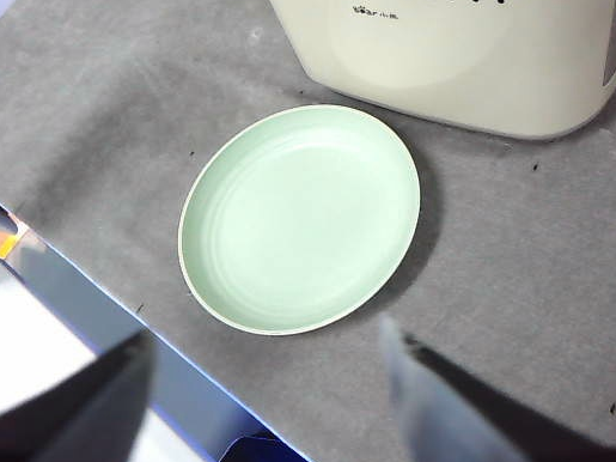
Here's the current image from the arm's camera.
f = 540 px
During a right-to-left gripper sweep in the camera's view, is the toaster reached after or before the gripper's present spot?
before
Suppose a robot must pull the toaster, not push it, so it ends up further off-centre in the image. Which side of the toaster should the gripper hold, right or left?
right
